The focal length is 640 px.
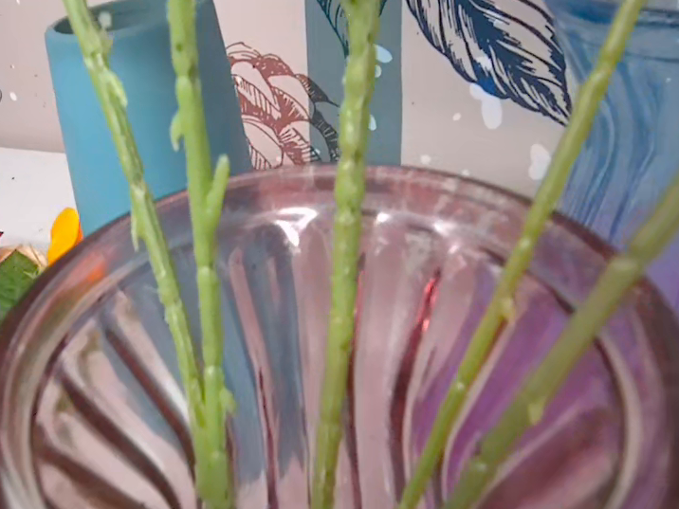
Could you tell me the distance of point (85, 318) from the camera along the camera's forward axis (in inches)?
4.15

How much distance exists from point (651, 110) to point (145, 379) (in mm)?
156

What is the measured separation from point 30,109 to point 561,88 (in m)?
0.559

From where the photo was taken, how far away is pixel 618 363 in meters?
0.092

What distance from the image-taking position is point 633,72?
0.191 meters

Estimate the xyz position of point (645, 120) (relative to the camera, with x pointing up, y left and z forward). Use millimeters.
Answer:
(35, -83, 201)

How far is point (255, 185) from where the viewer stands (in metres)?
0.130

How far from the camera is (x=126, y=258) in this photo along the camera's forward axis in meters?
0.116

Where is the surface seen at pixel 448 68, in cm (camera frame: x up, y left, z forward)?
(14.2, -8.2, 55.8)

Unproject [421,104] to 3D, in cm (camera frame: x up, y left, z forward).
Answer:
(11.9, -6.4, 57.7)

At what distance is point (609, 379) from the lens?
0.092m

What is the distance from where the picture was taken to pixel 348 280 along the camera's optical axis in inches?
4.91

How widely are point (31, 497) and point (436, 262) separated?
7.9cm

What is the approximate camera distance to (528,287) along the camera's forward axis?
0.111 metres

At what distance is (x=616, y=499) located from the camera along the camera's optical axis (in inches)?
3.01
